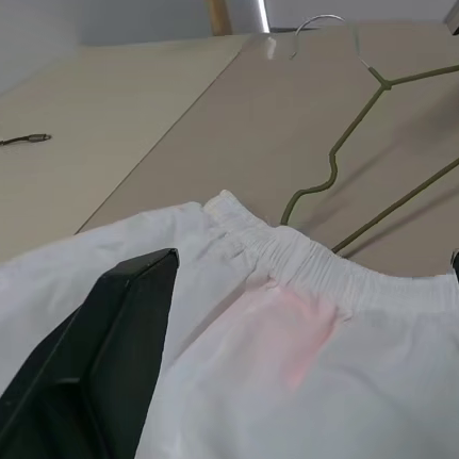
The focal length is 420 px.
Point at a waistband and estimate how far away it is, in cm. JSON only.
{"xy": [302, 266], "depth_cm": 27.5}
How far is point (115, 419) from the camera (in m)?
0.068
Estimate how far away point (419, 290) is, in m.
0.248
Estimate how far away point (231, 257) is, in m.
0.296
